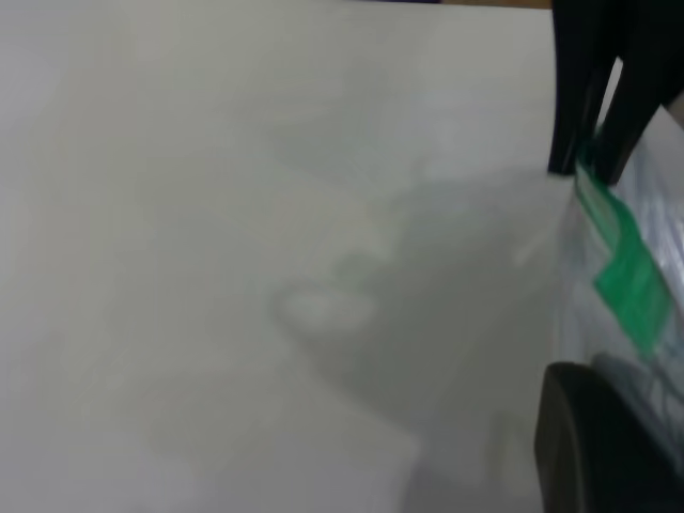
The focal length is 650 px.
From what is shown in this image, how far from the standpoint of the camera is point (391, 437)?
0.299 metres

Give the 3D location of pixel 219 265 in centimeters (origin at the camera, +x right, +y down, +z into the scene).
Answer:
(-7.2, 0.1, 36.6)

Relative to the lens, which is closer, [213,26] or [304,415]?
[304,415]

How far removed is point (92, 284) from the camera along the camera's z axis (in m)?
0.345

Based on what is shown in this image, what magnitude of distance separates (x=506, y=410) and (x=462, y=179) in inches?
7.44

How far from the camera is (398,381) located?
0.323 m

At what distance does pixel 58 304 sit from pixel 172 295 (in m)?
0.055

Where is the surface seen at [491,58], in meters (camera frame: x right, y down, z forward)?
(0.128, -0.186, 0.595)

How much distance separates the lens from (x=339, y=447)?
0.957 ft

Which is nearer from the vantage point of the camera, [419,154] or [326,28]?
[419,154]

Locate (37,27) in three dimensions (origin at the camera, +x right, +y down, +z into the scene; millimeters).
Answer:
(-254, -194, 539)

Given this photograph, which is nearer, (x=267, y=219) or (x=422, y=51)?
(x=267, y=219)

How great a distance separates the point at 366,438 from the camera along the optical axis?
297 mm

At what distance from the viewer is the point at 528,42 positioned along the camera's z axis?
629 mm

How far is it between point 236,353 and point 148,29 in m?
0.359

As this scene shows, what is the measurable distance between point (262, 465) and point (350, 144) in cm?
25.8

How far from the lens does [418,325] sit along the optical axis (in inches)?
13.81

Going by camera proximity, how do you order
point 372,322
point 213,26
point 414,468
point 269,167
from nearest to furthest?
point 414,468 → point 372,322 → point 269,167 → point 213,26

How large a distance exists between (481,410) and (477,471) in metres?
0.033

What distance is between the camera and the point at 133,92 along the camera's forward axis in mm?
486

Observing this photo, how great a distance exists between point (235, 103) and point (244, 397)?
0.865 feet

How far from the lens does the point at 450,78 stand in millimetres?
559

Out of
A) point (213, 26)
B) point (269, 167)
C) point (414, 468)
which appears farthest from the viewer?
point (213, 26)
